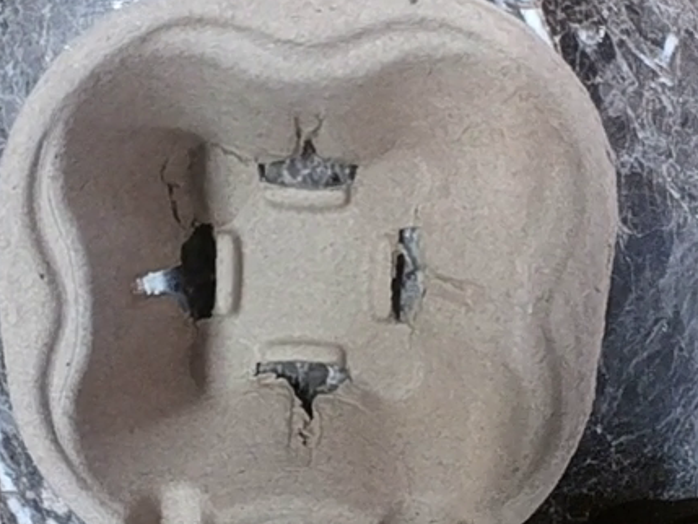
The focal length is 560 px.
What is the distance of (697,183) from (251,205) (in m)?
0.118

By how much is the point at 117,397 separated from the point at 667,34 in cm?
16.2

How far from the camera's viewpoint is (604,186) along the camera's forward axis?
0.085 meters

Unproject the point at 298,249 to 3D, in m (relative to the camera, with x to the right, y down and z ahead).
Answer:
(-0.012, -0.003, 0.128)

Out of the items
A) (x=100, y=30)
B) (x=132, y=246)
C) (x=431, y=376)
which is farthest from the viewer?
(x=431, y=376)

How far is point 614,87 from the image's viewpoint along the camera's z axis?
12.8 cm

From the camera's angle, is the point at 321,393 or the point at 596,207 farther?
the point at 321,393

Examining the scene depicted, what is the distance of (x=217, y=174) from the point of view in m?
0.125

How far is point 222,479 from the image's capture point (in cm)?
9.6

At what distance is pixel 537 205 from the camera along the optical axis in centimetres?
9.0

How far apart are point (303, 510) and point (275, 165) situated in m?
0.075

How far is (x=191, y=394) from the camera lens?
12.4 centimetres

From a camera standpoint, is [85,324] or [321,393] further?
[321,393]

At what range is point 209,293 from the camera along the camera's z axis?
0.415 ft

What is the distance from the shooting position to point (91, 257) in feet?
0.288

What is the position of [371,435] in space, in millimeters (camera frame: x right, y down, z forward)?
(5, 36, 113)

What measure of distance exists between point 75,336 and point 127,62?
0.046m

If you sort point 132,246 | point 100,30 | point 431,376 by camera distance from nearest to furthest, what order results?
point 100,30
point 132,246
point 431,376

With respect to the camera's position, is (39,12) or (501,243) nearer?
(501,243)

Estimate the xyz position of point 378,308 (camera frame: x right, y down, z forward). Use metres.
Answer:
(0.007, 0.011, 0.127)

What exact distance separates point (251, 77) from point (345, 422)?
72mm

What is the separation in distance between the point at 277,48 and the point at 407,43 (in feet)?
0.066

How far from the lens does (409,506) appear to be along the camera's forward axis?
3.76 inches
